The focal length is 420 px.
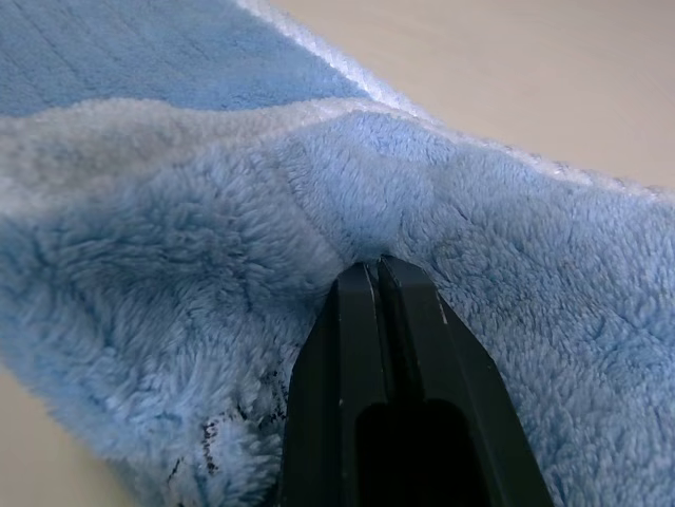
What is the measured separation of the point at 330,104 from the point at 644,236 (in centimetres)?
8.7

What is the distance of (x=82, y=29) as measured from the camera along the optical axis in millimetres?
141

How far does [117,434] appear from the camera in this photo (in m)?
0.07

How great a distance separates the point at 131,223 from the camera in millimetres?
69

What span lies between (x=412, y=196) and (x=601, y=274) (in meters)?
0.04

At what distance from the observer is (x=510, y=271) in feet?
0.31

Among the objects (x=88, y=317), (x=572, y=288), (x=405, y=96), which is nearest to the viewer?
(x=88, y=317)

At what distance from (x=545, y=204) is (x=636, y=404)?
0.05 meters

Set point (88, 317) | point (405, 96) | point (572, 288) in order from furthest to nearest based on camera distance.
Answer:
point (405, 96)
point (572, 288)
point (88, 317)

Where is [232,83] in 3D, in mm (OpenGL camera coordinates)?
(-32, 54, -132)

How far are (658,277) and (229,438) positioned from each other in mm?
90

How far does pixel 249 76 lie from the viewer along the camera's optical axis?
135 millimetres

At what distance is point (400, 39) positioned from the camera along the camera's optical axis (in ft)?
0.52

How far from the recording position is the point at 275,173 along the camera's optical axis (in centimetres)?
9.3

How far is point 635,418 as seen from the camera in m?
0.07

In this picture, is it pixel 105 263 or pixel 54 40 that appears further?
pixel 54 40

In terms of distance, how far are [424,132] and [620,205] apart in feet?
0.18

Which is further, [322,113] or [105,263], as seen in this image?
[322,113]

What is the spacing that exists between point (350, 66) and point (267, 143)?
62 mm

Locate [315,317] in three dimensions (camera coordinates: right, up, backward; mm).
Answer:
(-3, -13, -83)

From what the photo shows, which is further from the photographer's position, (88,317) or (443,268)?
(443,268)

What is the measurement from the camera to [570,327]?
85mm

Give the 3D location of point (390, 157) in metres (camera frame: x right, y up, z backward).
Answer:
(0.016, 0.026, -0.112)
